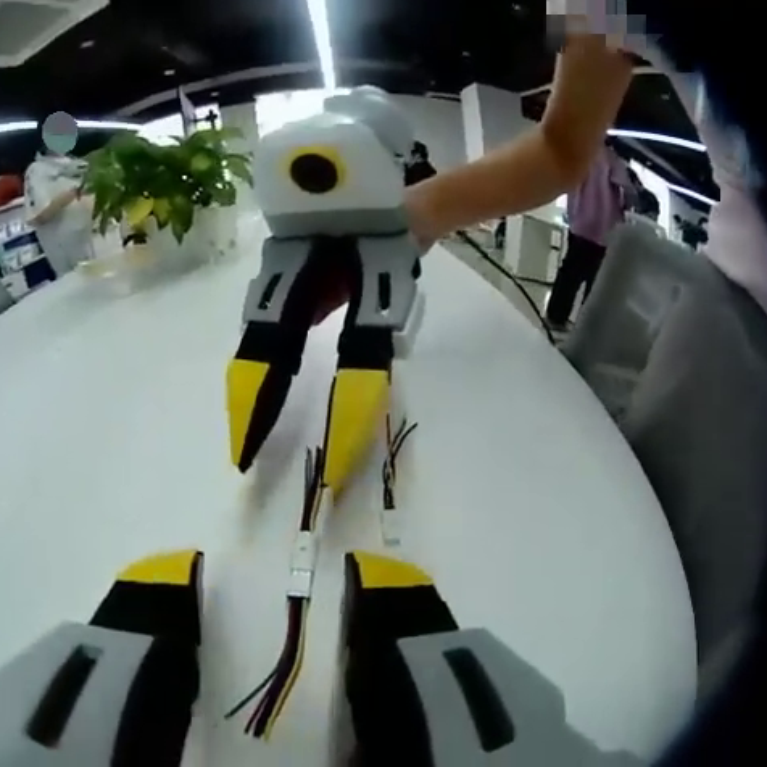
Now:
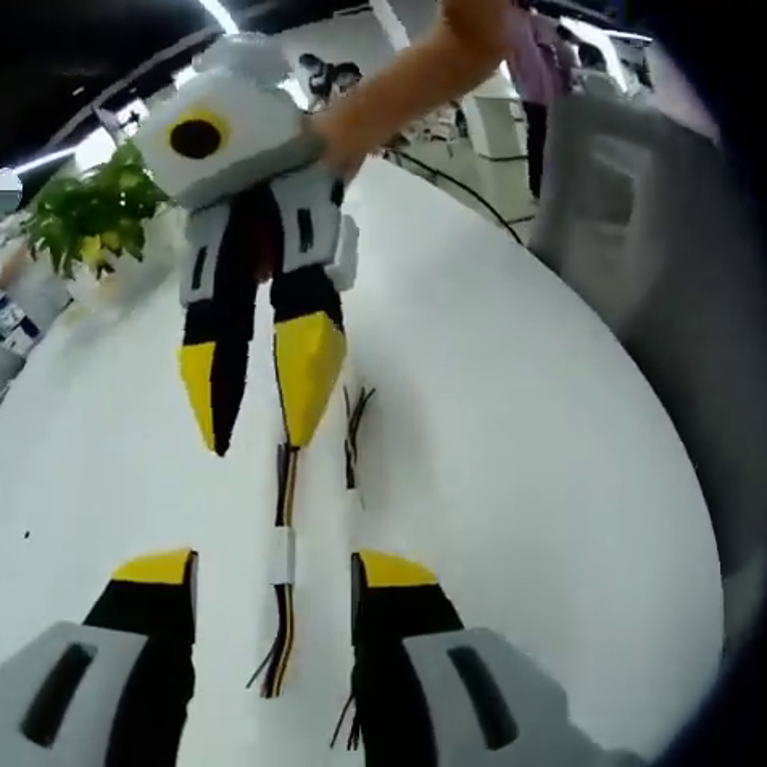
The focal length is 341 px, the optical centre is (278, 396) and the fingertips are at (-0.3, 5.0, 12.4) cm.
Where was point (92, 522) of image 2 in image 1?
[51, 475]
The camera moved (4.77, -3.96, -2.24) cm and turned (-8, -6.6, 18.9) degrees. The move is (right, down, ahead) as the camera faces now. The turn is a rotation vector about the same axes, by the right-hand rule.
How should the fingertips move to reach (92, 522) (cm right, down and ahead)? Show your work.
Same point in image 1: (51, 475)
Lens distortion: too large to triangulate
Estimated depth ≈ 26.3 cm
Right of the camera ≈ -17.0 cm
Down from the camera ≈ 11.6 cm
From the fingertips = (right, down, depth) - fingertips = (-17.0, 11.6, 26.3) - (-0.3, 5.0, 12.4) = (-16.7, 6.6, 13.9) cm
Would closing now pinch that exact spot? no
